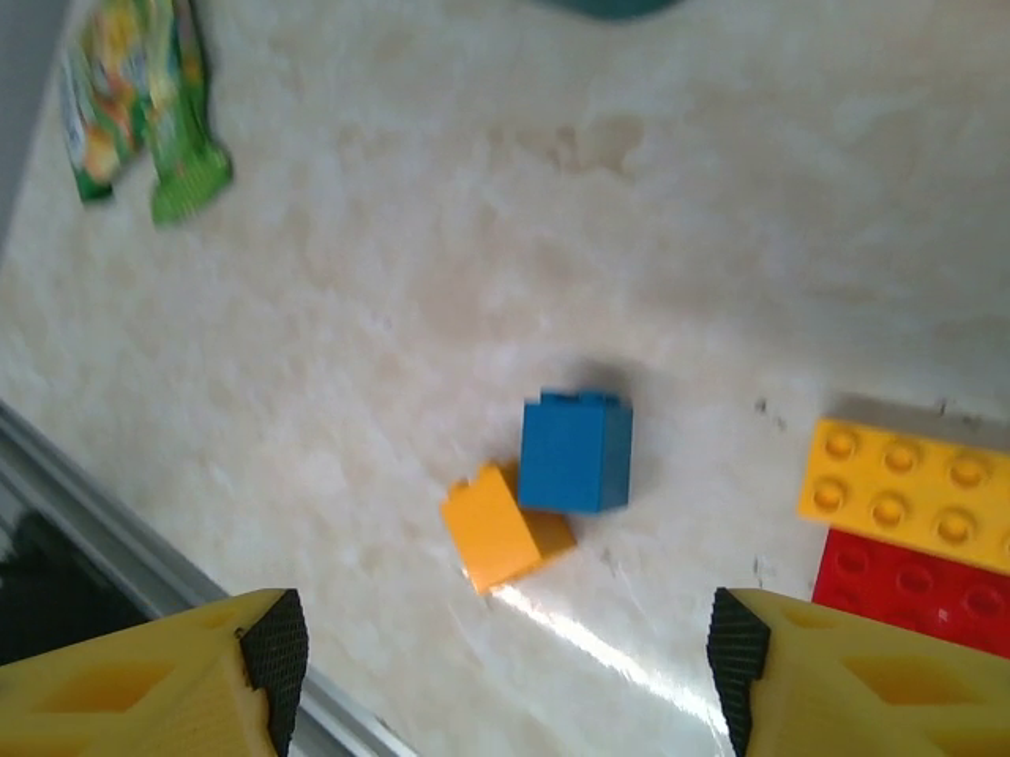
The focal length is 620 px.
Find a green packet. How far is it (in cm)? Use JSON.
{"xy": [131, 74], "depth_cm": 40.1}
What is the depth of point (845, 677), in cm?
6.4
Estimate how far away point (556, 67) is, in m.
0.272
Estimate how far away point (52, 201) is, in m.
0.492
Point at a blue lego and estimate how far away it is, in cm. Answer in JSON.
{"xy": [576, 434], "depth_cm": 21.8}
